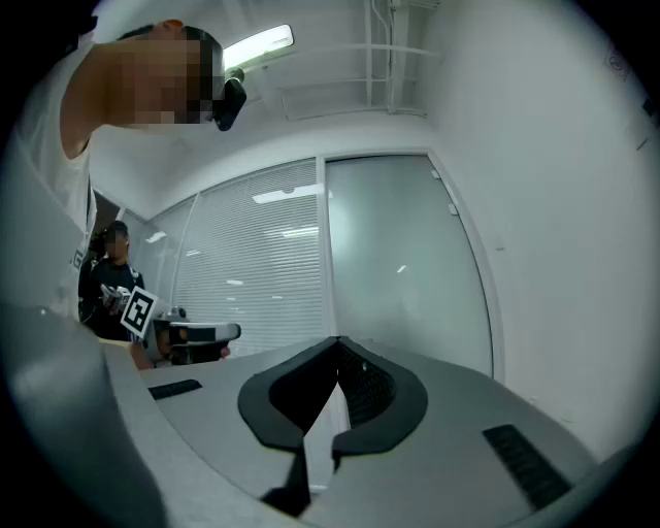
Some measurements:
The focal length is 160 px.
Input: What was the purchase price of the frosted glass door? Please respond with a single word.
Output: Unknown
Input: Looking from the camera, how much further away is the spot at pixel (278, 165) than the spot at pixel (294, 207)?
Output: Approximately 15 cm.
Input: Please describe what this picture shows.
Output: A wide-angle view shows an indoor room with white walls, a glass partition and a frosted glass door, with a person leaning in close at the upper left and another person farther back on the left holding equipment that bears a black-and-white marker.
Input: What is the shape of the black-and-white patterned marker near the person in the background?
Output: It is square.
